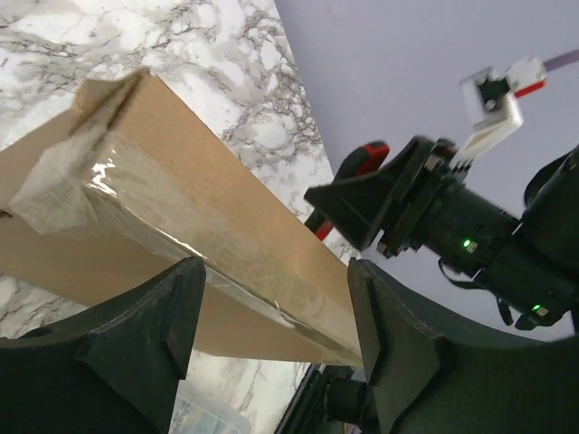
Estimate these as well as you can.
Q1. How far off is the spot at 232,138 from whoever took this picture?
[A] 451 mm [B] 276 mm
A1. A

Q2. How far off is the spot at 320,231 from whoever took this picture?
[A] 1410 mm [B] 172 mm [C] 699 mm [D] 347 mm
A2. D

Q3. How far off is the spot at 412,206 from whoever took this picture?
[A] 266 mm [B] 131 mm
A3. A

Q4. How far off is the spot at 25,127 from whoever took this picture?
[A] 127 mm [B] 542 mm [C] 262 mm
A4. C

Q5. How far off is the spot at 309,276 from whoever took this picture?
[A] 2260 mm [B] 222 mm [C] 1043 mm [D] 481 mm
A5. B

